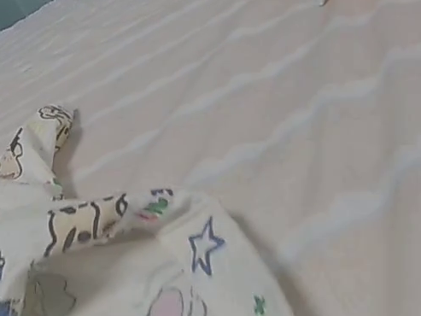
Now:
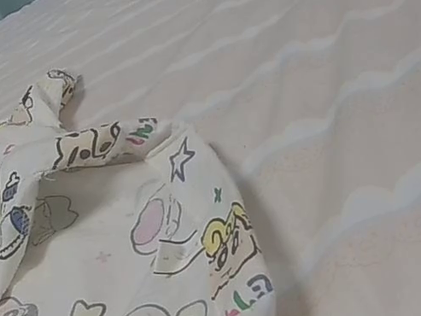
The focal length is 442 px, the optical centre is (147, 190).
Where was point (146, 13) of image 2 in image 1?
[149, 37]
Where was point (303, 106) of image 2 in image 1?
[349, 173]
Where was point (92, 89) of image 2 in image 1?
[91, 128]
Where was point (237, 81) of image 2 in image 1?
[264, 132]
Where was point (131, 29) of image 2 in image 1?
[134, 56]
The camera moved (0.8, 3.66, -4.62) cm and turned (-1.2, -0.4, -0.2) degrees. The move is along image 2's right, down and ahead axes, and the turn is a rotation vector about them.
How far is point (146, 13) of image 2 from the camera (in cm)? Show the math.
Match in image 1: (149, 37)
Lens distortion: too large to triangulate
Estimated depth ≈ 52.7 cm
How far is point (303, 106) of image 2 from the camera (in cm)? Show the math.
Match in image 1: (349, 173)
Lens distortion: too large to triangulate
Estimated depth ≈ 24.6 cm
